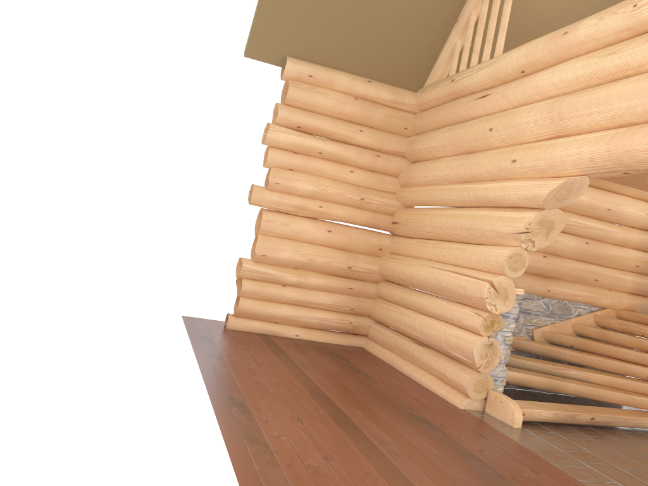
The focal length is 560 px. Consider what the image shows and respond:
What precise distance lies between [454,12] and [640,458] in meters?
6.55

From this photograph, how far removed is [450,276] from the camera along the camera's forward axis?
7245 mm

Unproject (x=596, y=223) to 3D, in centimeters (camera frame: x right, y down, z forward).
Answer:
(411, -29, 846)

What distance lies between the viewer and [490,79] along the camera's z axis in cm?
746

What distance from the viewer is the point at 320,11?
8390mm

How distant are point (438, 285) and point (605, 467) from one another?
2.87 meters

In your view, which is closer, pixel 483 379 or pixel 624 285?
pixel 483 379

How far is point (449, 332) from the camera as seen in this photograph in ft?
23.3

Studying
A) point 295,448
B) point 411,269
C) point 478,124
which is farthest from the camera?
point 411,269

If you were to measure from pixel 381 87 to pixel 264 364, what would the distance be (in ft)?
16.2

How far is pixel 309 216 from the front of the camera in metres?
9.18

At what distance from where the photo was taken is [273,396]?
18.5ft

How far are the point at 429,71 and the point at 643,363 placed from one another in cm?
546

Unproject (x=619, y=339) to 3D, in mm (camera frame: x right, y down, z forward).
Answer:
(4268, 1395, 8113)

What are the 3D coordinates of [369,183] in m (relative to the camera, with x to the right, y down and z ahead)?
(0.76, -1.00, 9.34)

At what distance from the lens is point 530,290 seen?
324 inches

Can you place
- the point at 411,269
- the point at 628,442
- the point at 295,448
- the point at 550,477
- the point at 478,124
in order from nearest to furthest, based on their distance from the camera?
the point at 295,448
the point at 550,477
the point at 628,442
the point at 478,124
the point at 411,269

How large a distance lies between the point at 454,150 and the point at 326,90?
7.72 feet

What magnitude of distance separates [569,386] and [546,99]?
11.7ft

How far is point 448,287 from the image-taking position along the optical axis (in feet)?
23.7

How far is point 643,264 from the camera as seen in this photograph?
28.7 feet

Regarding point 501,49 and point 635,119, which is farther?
point 501,49

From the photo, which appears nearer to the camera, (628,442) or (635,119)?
(635,119)
